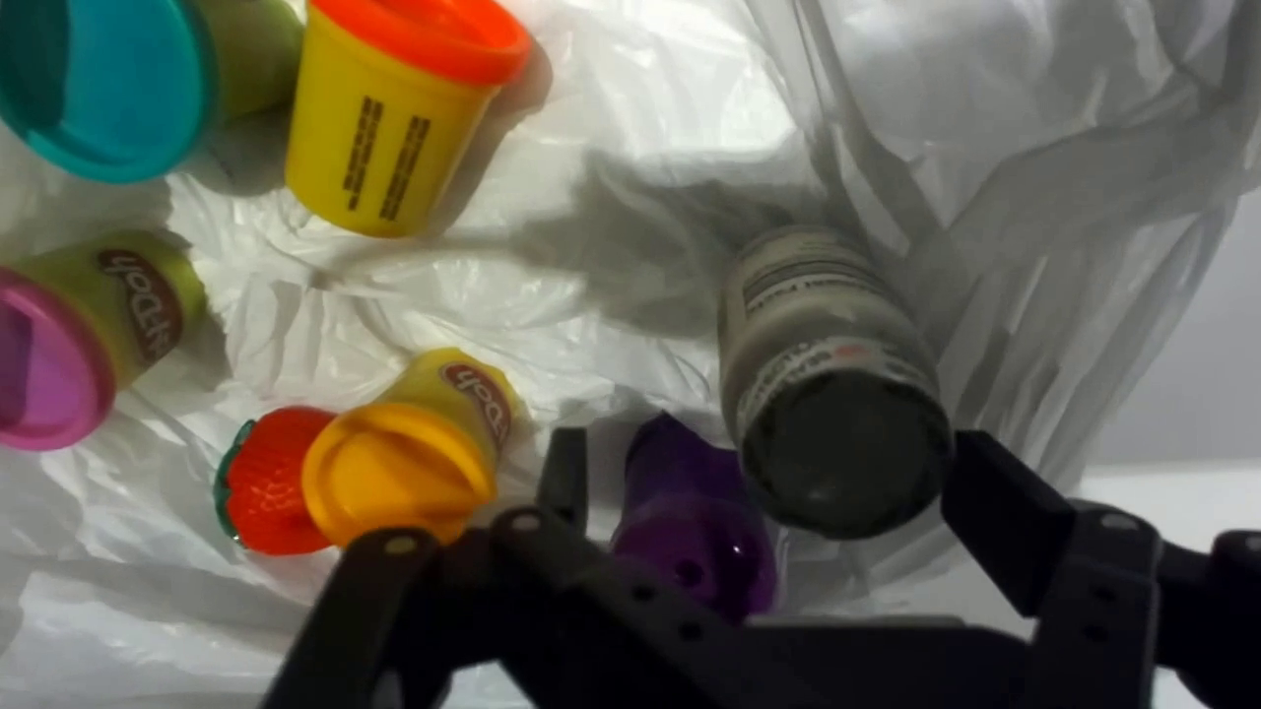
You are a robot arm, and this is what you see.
Q: Would the dark-lidded jar go between two walls 2.4 inches apart?
A: Yes.
